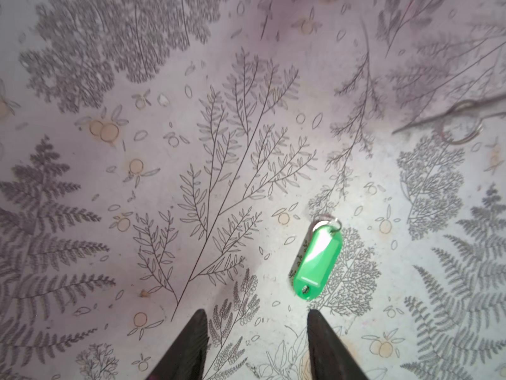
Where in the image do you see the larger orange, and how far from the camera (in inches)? I'd need a view that shows the larger orange, and this one doesn't.
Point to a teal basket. I can't spot any teal basket.
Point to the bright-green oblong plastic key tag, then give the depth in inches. 317,263, 5.5 inches
